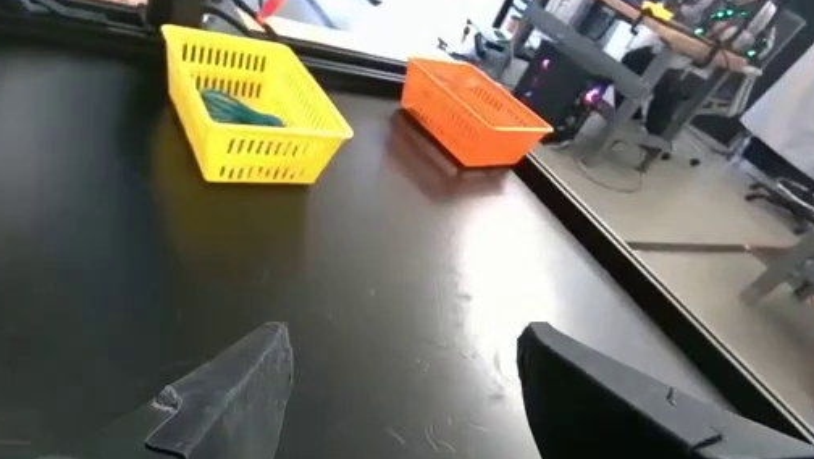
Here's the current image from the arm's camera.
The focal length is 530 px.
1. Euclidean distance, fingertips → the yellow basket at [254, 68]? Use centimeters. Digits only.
44.3
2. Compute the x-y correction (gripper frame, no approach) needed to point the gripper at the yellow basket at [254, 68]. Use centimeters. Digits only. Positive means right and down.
(-11.6, -5.5)
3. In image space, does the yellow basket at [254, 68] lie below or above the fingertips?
above
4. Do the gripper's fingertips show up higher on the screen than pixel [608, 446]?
yes
